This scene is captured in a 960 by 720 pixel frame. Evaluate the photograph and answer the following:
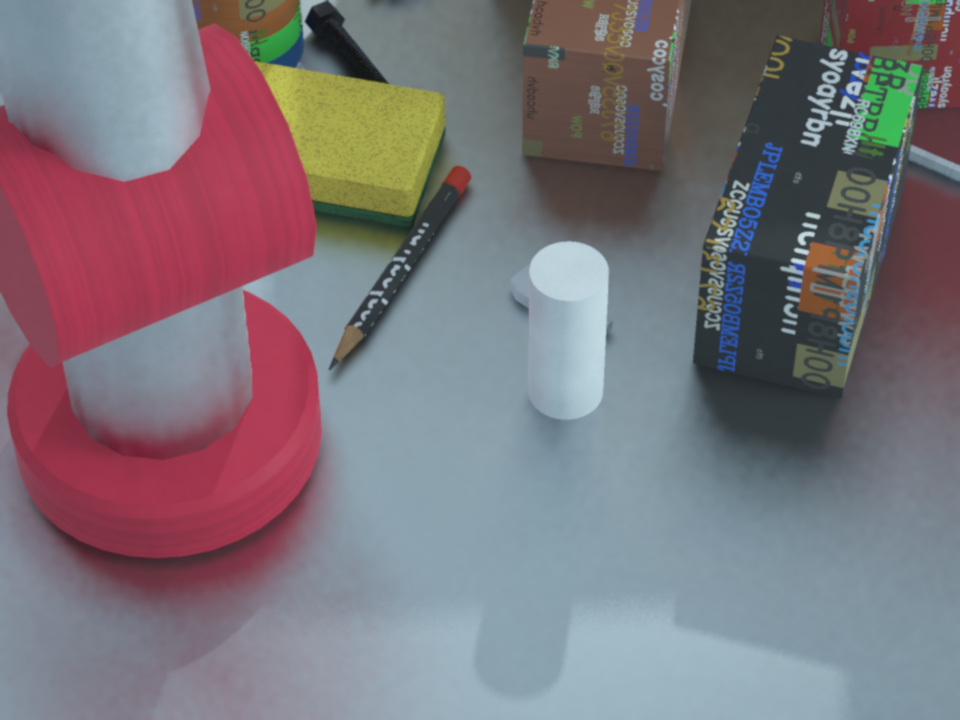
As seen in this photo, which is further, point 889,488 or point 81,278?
point 889,488

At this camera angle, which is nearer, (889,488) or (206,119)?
(206,119)

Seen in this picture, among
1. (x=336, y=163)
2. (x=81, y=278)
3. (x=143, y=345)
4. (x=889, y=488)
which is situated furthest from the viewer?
(x=336, y=163)

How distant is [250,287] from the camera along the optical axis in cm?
119.9

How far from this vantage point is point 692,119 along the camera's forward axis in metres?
1.265

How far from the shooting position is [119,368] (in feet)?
3.444

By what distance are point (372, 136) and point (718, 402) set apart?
20.5cm

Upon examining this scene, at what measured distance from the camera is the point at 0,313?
46.84 inches

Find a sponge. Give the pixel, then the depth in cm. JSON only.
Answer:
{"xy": [361, 141], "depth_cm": 121.9}

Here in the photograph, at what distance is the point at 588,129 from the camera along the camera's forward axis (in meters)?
1.229

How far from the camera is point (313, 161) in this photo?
3.973ft

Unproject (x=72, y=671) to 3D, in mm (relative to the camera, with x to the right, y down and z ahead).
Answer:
(-163, 125, 1069)

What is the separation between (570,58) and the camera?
119.6 cm

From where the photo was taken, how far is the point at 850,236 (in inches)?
43.73

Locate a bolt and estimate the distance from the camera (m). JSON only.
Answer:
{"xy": [341, 40], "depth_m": 1.283}

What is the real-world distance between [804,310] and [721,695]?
6.69 inches

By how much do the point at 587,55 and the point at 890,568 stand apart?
0.885 ft

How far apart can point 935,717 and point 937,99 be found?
340mm

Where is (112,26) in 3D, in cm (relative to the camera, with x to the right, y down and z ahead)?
(-12.9, -11.7, 93.7)
